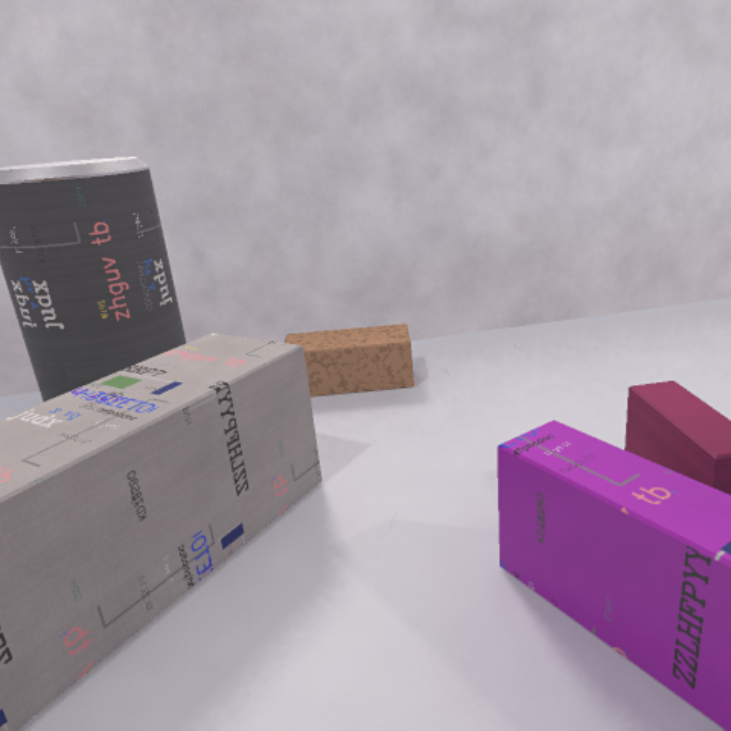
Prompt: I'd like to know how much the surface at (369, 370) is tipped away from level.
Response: approximately 90 deg

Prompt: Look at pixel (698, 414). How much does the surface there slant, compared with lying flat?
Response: approximately 0 deg

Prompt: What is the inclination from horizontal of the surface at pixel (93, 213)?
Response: approximately 90 deg

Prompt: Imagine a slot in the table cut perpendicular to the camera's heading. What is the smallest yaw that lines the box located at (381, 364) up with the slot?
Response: approximately 0 deg

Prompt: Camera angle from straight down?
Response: approximately 69 deg

